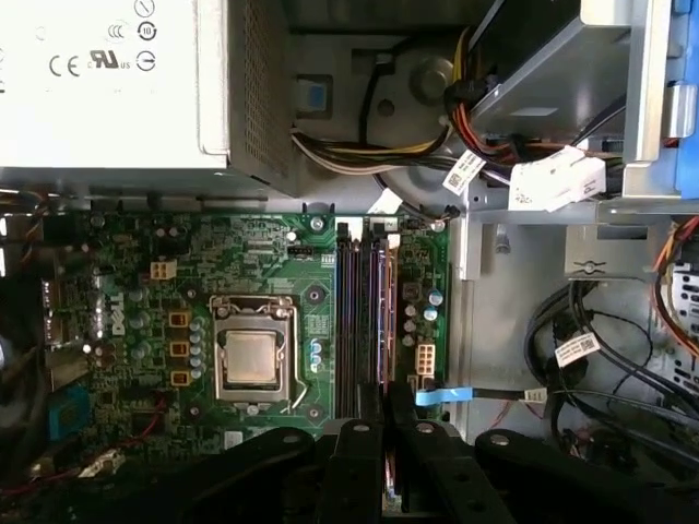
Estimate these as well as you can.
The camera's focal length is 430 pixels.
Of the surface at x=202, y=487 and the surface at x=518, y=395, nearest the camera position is the surface at x=202, y=487.
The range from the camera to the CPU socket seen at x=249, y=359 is 26.2 cm.
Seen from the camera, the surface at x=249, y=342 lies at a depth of 26.1 cm.
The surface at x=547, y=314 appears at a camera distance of 27.1 cm.
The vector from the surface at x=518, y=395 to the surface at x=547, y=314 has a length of 5.4 cm.
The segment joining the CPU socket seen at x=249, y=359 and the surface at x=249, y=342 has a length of 1.1 cm.
